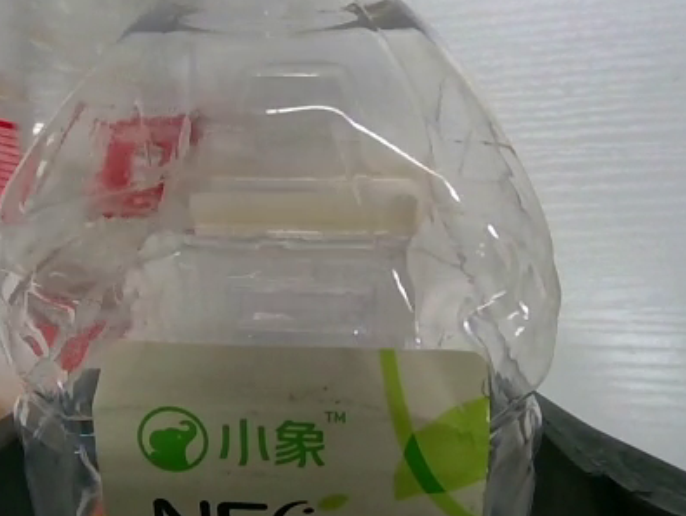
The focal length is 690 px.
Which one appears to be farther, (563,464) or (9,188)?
(9,188)

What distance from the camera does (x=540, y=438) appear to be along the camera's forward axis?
10.6 centimetres

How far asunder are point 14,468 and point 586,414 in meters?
0.204

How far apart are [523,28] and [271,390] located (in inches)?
7.10

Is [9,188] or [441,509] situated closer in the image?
[441,509]

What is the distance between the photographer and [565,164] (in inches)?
8.99

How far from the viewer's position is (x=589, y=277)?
9.31 inches

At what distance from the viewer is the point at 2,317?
0.246 meters

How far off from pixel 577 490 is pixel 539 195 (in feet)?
0.503

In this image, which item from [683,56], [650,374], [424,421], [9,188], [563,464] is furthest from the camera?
[650,374]

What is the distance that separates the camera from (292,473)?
0.249ft

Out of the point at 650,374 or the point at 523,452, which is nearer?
the point at 523,452

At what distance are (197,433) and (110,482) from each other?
1.3 centimetres

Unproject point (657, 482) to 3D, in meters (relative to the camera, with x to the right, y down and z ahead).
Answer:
(0.039, 0.028, 0.085)

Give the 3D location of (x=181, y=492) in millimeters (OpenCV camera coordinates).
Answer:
(-19, 27, 77)

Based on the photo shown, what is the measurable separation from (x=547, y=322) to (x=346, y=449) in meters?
0.176

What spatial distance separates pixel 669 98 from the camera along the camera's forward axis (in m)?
0.221

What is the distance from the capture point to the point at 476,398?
7.6 cm

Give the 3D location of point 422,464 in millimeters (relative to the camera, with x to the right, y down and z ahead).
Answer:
(9, 23, 76)

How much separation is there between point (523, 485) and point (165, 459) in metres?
0.065

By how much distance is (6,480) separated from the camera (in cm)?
9.7

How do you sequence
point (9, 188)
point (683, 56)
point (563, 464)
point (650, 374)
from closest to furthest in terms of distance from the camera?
point (563, 464), point (9, 188), point (683, 56), point (650, 374)

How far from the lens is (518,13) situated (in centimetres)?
21.9
